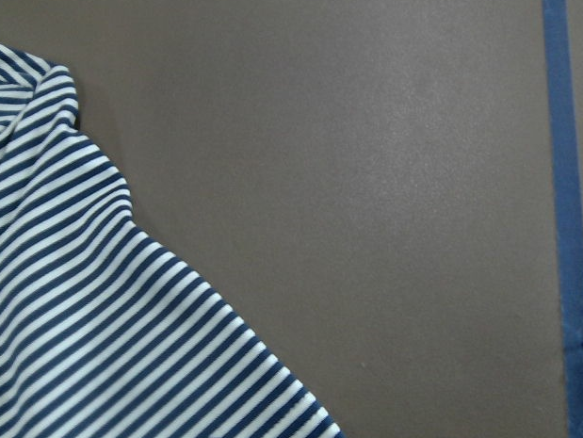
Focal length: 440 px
Work out how far the spot at pixel (507, 195) is from the camera's viewpoint.
(A) 17 cm (B) 25 cm
(A)
distance camera the spot at pixel (549, 299)
(A) 3 cm (B) 9 cm (C) 5 cm (D) 16 cm
(D)
How long would a straight line from the spot at pixel (549, 299) to the spot at pixel (56, 296) be?
(A) 19 cm (B) 38 cm
(A)
distance camera the spot at pixel (79, 174)
(A) 18 cm (B) 9 cm
(A)
Quick one: depth of the spot at pixel (381, 378)?
(A) 11 cm (B) 24 cm (C) 16 cm
(C)
What's the range from the camera to the spot at pixel (56, 296)?
(A) 10 cm (B) 17 cm
(B)
